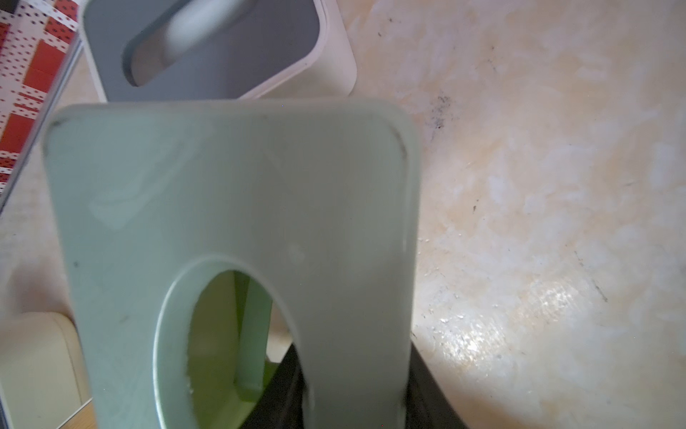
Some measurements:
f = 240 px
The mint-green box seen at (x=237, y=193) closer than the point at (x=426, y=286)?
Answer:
yes
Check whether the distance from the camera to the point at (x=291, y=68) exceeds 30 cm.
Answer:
no
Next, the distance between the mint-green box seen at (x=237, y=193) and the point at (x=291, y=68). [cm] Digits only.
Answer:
9.5
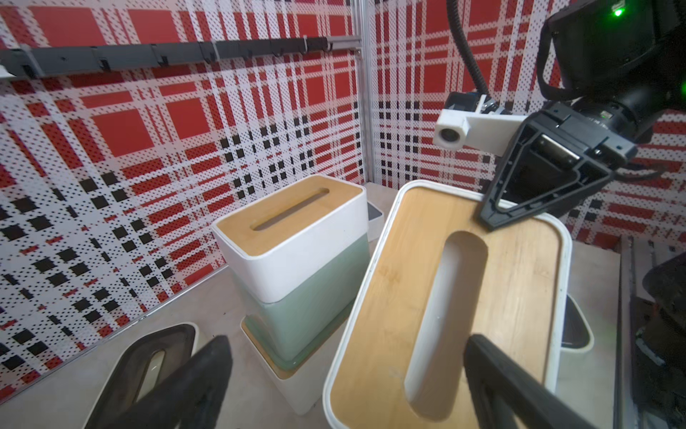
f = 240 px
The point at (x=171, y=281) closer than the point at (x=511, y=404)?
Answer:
no
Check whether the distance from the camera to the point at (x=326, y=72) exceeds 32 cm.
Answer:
yes
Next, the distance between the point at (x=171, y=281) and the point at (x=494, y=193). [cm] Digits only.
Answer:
70.7
